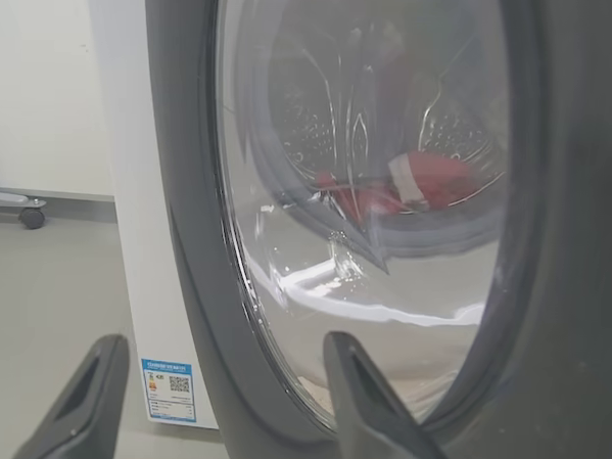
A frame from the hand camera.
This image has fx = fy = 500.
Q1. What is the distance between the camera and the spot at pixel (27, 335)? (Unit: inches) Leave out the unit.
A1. 30.0

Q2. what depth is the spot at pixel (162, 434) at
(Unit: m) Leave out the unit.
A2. 0.611

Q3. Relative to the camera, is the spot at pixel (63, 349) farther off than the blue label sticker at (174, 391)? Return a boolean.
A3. true

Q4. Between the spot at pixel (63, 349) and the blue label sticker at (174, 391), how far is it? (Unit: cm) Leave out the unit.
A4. 28.6

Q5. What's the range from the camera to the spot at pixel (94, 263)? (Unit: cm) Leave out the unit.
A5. 98.0

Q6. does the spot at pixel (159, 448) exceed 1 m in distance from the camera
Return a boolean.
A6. false

